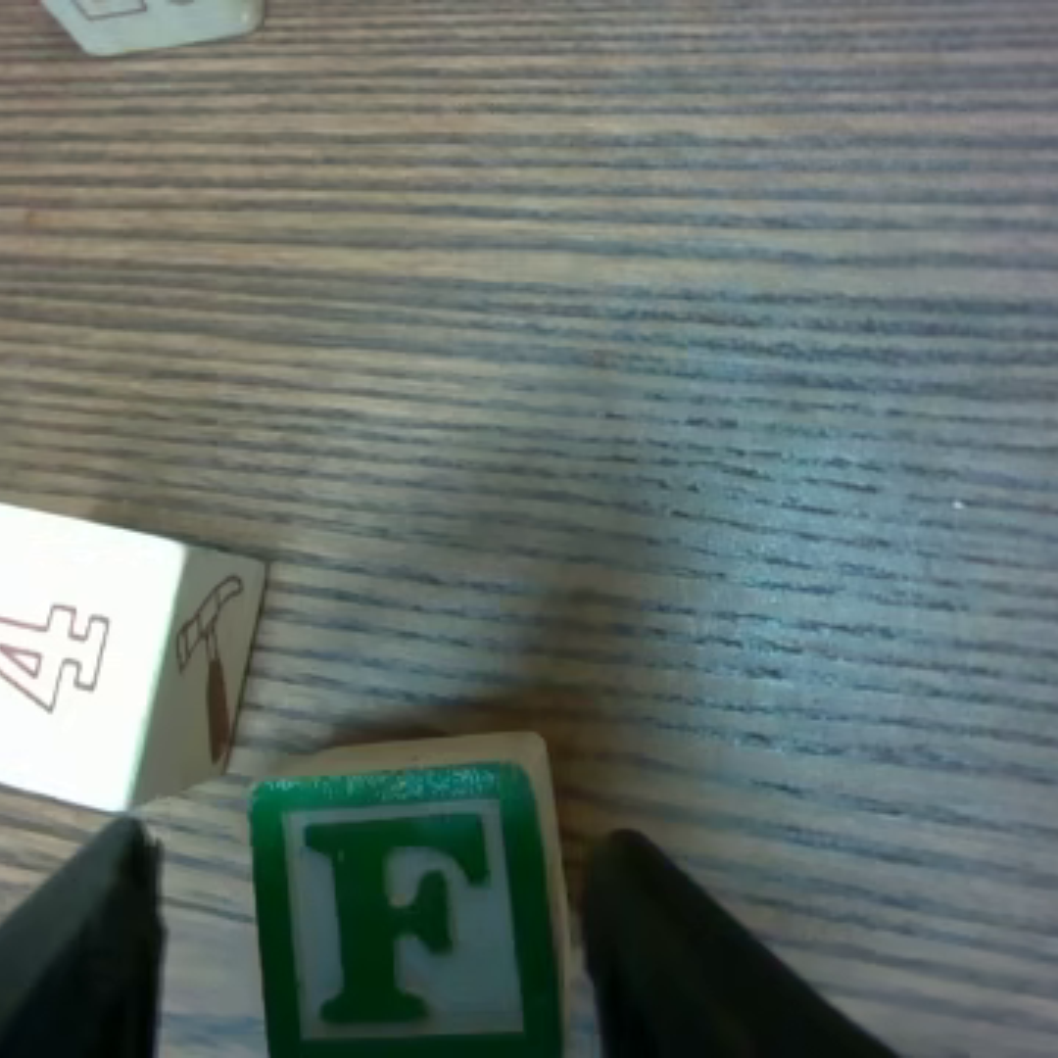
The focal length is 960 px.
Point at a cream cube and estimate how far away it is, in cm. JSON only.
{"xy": [83, 674], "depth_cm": 10.5}
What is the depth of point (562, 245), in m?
0.133
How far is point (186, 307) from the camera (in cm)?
14.3
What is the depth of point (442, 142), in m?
0.138
